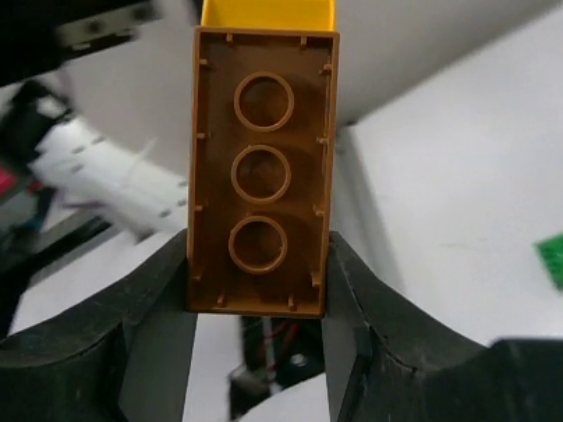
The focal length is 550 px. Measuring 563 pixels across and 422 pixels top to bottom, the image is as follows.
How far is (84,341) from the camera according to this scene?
0.249 feet

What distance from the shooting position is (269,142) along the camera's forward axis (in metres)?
0.122

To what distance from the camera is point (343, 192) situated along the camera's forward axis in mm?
687

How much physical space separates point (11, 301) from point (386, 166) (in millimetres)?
2572

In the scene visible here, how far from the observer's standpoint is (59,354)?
0.224 feet

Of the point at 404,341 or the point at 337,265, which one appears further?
the point at 337,265

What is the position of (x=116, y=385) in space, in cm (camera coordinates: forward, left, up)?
(7.4, 2.2, -2.3)

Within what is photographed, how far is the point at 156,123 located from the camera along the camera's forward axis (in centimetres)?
79.2

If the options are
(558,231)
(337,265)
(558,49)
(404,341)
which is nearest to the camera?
(404,341)

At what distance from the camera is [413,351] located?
7.2 centimetres

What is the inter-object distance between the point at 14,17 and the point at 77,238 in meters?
0.882

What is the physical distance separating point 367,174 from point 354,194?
30 millimetres

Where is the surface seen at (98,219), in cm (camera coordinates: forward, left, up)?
(102.1, 34.1, -1.5)

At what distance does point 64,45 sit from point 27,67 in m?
0.017

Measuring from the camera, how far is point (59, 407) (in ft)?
0.183

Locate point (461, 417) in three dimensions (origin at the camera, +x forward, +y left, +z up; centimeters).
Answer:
(4.3, -1.4, -1.6)

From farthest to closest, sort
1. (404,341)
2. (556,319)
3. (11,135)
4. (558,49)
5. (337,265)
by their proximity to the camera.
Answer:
(558,49)
(11,135)
(556,319)
(337,265)
(404,341)

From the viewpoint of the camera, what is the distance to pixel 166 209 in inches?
20.73

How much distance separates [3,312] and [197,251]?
291.7 cm

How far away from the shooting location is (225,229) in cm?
12.5

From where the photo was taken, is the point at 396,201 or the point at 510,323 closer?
the point at 510,323

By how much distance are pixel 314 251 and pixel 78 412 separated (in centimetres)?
7.3

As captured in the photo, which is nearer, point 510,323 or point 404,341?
point 404,341
